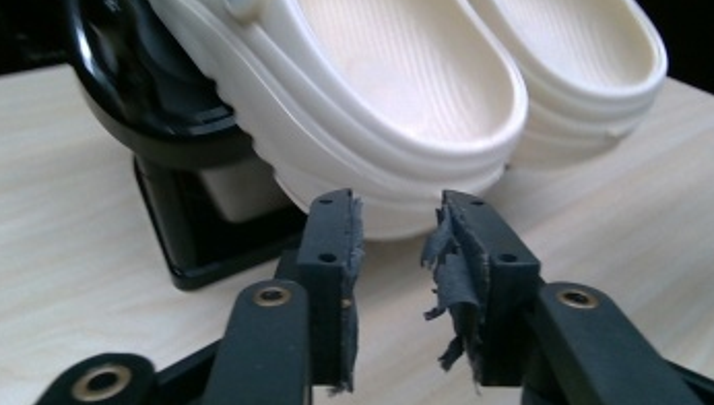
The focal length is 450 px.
**Question:** How far back from the lens is pixel (95, 308) in m?
**Answer:** roughly 0.242 metres

**Question:** What depth would a depth sensor at the camera report for pixel (186, 244) in m?
**Answer:** roughly 0.239 metres

**Question:** Taking pixel (335, 366) as the closer one, how much farther is pixel (34, 166) in m?
**Answer:** roughly 0.254 metres

**Question:** Pixel (170, 273) — depth in m?
**Answer:** roughly 0.249 metres

